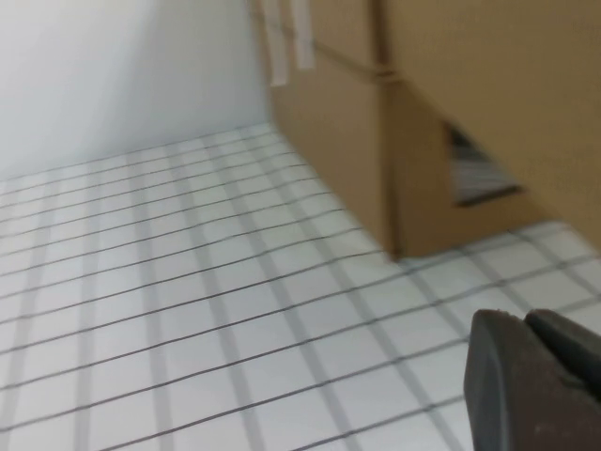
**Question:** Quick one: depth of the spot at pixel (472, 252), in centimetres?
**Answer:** Roughly 41.5cm

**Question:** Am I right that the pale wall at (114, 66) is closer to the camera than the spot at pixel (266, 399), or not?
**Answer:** No

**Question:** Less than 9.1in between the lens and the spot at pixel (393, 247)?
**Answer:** No

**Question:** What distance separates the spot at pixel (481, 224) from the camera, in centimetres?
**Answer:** Roughly 42.0cm

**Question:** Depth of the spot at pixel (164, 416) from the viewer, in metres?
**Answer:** Roughly 0.308m

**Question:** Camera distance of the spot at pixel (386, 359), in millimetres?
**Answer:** Roughly 325mm

